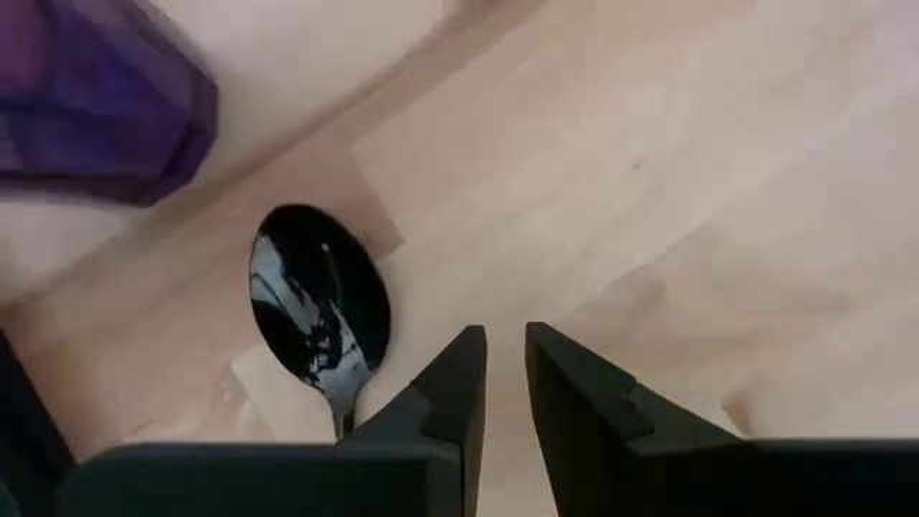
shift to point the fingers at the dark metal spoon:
5.0 cm to the left, 0.5 cm up
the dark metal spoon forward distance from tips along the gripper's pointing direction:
2.0 cm
